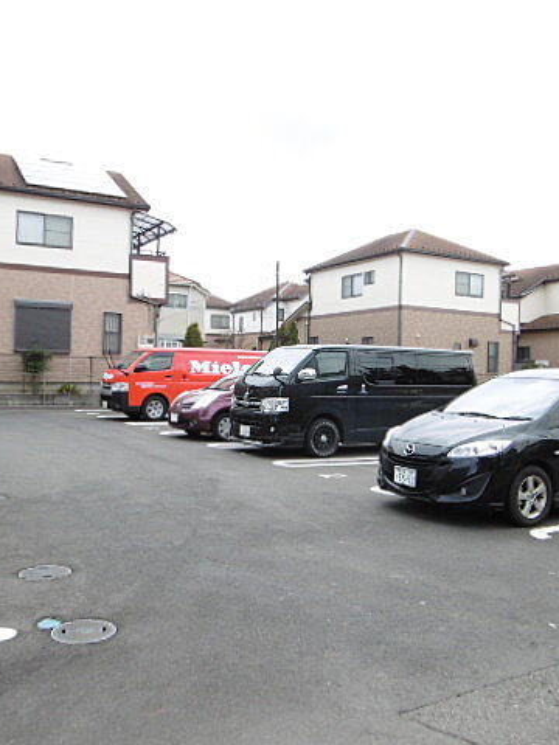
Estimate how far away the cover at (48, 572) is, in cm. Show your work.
Opposite edges: (18, 573), (72, 572)
Physical span ≈ 38.3 cm
Span in the image = sqrt((72 - 18)^2 + (573 - 572)^2) = 54 px
Focal length ≈ 690 px
Distance = focal length * physical span / span in the image = 690 * 38.3 / 54 = 489.4 cm
